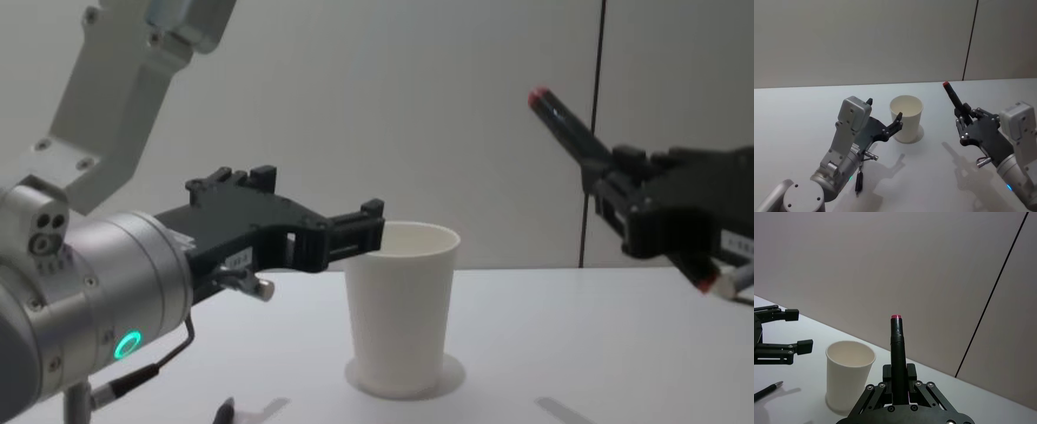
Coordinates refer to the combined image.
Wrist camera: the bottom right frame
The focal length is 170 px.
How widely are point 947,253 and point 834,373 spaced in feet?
1.262

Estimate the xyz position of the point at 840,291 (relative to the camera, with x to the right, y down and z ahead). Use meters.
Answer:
(-0.182, -0.090, 0.581)

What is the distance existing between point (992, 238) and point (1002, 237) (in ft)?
0.069

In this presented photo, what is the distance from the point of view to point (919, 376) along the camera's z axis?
48.2 cm

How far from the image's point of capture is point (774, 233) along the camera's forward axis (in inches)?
23.42

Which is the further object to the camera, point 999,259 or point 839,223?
point 839,223

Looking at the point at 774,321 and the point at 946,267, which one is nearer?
the point at 946,267

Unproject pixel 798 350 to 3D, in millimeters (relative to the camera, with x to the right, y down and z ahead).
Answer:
(-121, 41, 218)

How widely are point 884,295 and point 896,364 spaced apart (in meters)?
0.399

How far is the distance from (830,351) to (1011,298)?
0.429 metres

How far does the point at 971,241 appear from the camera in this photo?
0.423m

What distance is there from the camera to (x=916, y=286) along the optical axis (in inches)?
19.46

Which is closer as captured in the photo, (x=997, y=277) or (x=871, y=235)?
(x=997, y=277)

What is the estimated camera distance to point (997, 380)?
18.82 inches

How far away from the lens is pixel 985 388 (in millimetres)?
494

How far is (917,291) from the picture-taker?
0.497 metres

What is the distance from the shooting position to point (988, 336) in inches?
18.10

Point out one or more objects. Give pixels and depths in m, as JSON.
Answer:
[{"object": "white paper cup", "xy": [850, 376], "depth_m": 0.279}]
